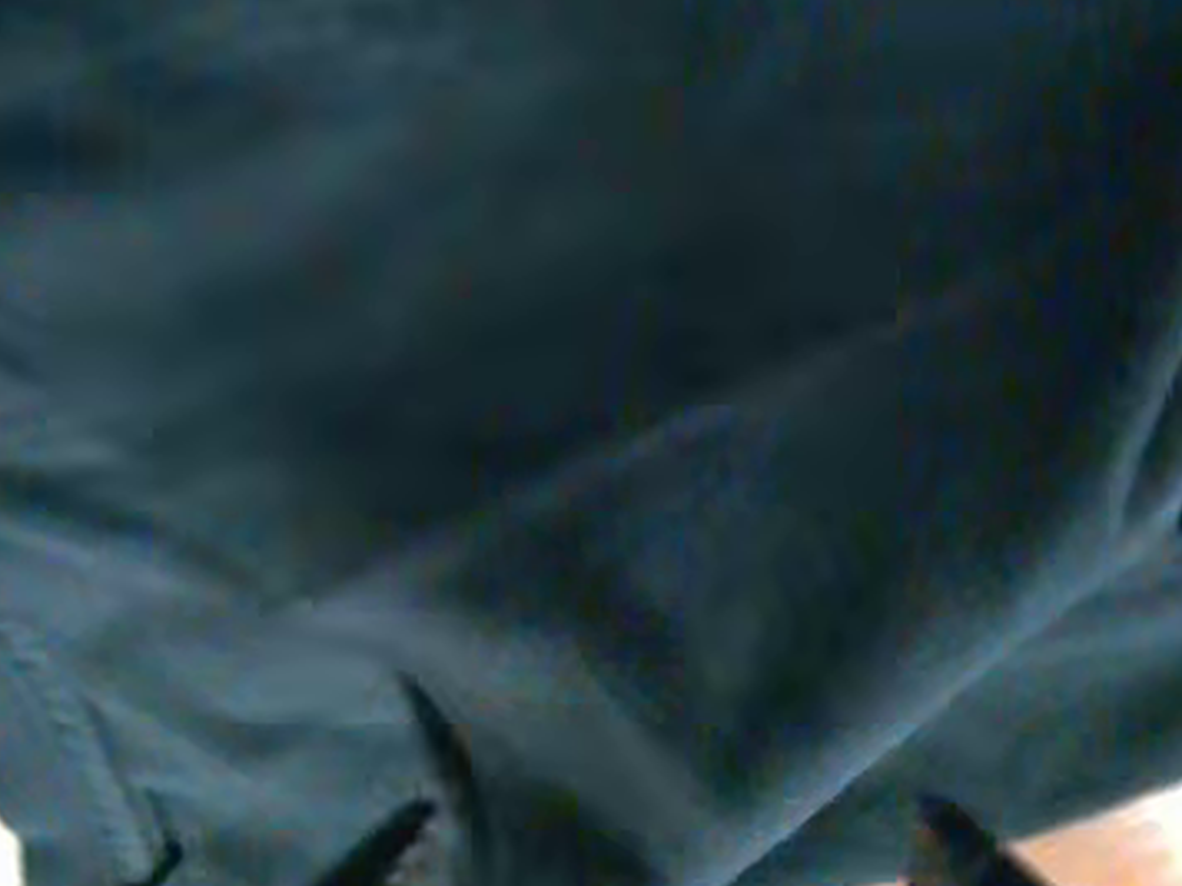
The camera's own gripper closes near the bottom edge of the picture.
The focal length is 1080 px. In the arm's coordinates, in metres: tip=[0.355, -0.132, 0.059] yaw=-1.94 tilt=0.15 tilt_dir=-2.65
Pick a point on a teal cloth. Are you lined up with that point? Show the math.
Teal cloth: pixel (718, 373)
Going straight down, the gripper lands at: (632, 463)
Error right in the picture ≈ 0.012 m
Error up in the picture ≈ 0.013 m
Picture right, in the arm's axes = (cos(yaw), sin(yaw)) = (cos(-1.94), sin(-1.94)) = (-0.361, -0.933)
Picture up, in the arm's axes = (-sin(yaw), cos(yaw)) = (0.933, -0.361)
Move = error right * picture right + error up * picture up = 0.012 * (-0.361, -0.933) + 0.013 * (0.933, -0.361) = (0.008, -0.016) m
Goal = tip + move = (0.355, -0.132) + (0.008, -0.016) = (0.363, -0.148) m
Distance to move = sqrt(0.008^2 + (-0.016)^2) = 0.018 m
Lined up (within 0.02 m)? 0.018 < 0.02, so yes
